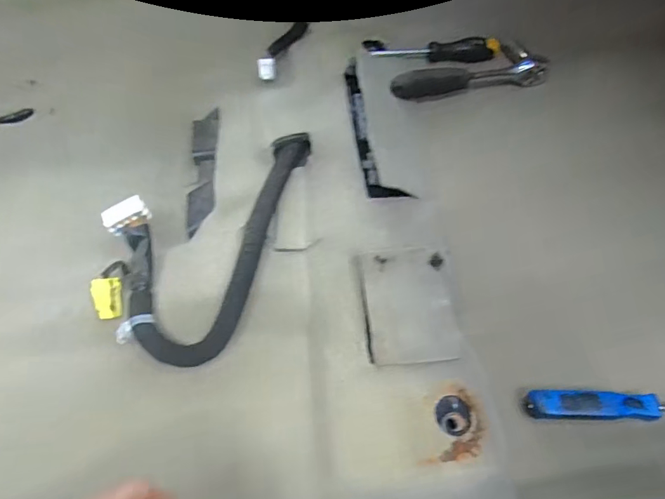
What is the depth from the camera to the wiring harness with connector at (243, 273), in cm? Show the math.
Edge pixels: (281, 136), (183, 367)
True size across the line of sight: about 24.8 cm
Size in the image = sqrt((281 - 183)^2 + (367 - 136)^2) = 251 px
Focal length: about 440 px
Depth = focal length * true size / size in the image = 440 * 24.8 / 251 = 43.5 cm
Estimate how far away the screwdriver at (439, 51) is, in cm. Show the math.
Edge pixels: (364, 49), (501, 49)
True size across the line of sight: about 16.3 cm
Size in the image = 501 - 364 = 137 px
Depth = focal length * true size / size in the image = 440 * 16.3 / 137 = 52.4 cm
